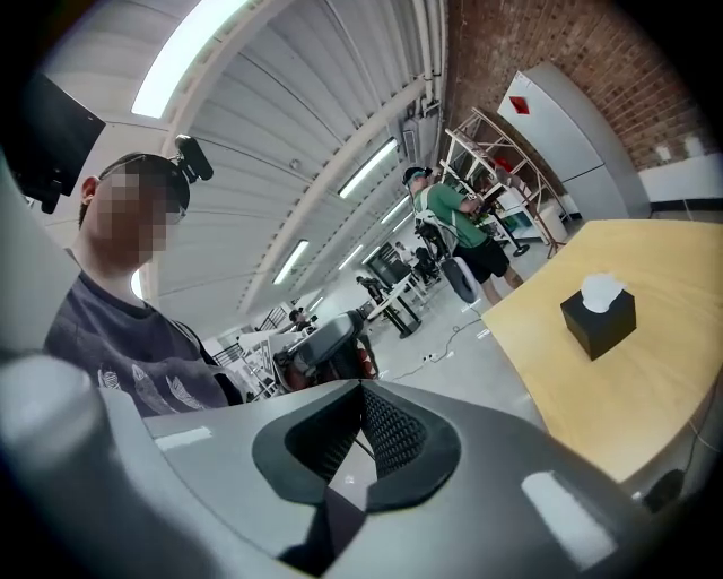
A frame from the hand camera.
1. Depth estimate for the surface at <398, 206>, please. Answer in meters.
4.38 metres
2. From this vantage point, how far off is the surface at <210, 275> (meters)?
2.03 metres
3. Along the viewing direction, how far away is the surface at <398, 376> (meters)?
2.09 metres
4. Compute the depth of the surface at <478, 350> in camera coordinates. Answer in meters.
1.43 metres
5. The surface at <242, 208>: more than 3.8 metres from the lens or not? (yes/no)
no
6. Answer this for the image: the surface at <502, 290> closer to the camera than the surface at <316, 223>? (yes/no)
yes
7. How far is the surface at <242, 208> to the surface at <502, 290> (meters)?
3.32 metres
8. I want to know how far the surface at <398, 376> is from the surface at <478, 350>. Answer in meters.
1.07 metres
